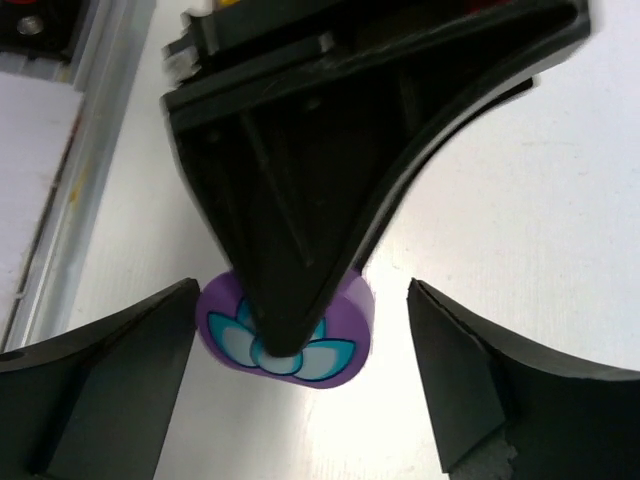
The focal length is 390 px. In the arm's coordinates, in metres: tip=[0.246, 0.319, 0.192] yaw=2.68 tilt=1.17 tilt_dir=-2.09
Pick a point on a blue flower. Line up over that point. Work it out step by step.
Blue flower: pixel (325, 357)
Where the gripper would land: (303, 289)
Error right in the picture ≈ 0.007 m
Error up in the picture ≈ -0.025 m
Picture right, in the arm's axes = (cos(yaw), sin(yaw)) = (cos(2.68), sin(2.68)) = (-0.895, 0.445)
Picture up, in the arm's axes = (-sin(yaw), cos(yaw)) = (-0.445, -0.895)
Move = error right × picture right + error up × picture up = 0.007 × (-0.895, 0.445) + (-0.025) × (-0.445, -0.895) = (0.005, 0.025) m
Goal = tip + move = (0.246, 0.319) + (0.005, 0.025) = (0.251, 0.344) m
Length of the move = √(0.005² + 0.025²) = 0.025 m
Lined up to begin with (within 0.02 m)? 0.025 ≥ 0.02, so no
